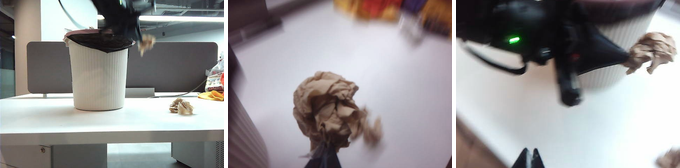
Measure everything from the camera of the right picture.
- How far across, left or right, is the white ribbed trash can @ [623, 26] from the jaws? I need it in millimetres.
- right: 113mm
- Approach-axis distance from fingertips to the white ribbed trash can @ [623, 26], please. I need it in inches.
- about 10.3in
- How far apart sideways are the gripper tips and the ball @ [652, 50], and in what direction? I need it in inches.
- right: 4.9in
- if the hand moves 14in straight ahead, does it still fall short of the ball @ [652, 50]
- nope
